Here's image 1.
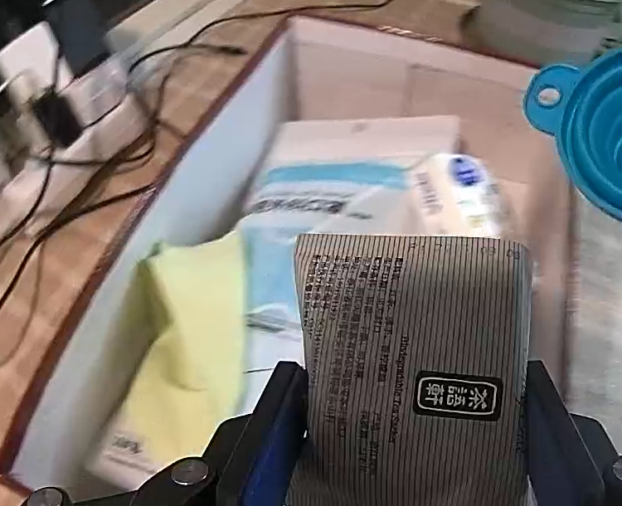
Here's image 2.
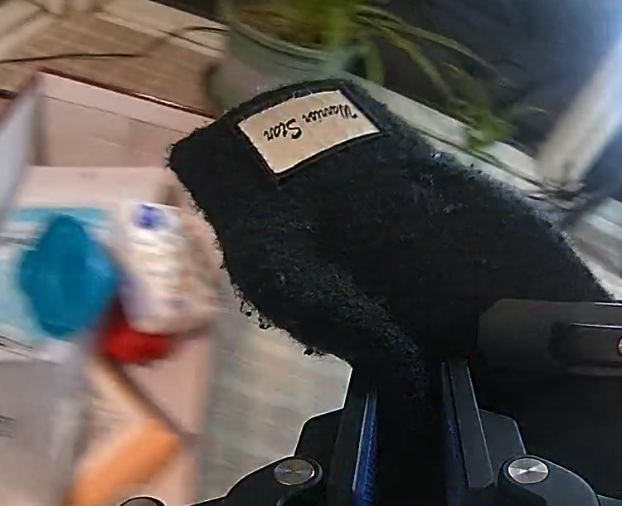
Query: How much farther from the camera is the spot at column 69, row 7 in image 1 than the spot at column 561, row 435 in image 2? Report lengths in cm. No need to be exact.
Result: 20 cm
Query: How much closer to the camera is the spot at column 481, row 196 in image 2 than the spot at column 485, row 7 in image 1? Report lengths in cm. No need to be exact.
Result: 27 cm
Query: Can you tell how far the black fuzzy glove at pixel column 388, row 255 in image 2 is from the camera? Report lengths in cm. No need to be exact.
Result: 13 cm
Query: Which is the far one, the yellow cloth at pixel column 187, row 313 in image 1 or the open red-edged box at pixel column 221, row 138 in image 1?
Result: The open red-edged box
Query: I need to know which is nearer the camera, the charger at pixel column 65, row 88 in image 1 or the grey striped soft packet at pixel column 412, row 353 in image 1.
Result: The grey striped soft packet
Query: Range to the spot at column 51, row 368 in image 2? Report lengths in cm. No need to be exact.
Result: 23 cm
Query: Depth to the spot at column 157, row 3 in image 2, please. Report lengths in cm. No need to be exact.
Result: 61 cm
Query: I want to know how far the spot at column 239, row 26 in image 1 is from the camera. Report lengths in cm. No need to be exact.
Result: 48 cm
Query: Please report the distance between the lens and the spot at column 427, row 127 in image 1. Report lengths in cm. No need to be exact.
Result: 30 cm
